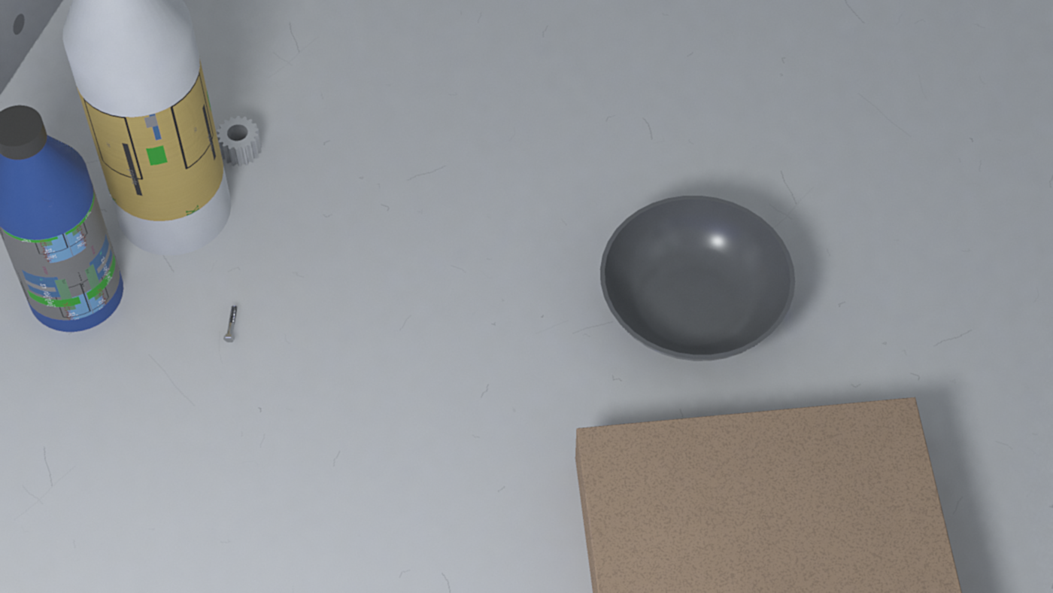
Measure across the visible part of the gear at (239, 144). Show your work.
True span ≈ 3.1 cm
Edges: (235, 119), (243, 163)
Apparent span = √((243 - 235)² + (163 - 119)²) = 45 px
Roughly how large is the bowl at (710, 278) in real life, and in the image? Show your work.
True span ≈ 12.4 cm
Edges: (600, 278), (794, 278)
Apparent span = 794 - 600 = 194 px
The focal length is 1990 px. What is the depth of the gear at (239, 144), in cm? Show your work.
Depth = focal length · true span / apparent span = 1990 · 3.1 / 45 = 137.1 cm
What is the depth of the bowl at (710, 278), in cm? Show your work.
Depth = focal length · true span / apparent span = 1990 · 12.4 / 194 = 127.2 cm
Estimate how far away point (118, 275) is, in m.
1.286
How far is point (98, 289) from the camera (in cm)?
126.1
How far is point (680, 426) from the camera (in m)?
1.201
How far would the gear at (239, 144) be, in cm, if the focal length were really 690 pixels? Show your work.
Depth = focal length · true span / apparent span = 690 · 3.1 / 45 = 47.5 cm
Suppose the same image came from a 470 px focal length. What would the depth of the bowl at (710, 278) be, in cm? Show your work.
Depth = focal length · true span / apparent span = 470 · 12.4 / 194 = 30.0 cm
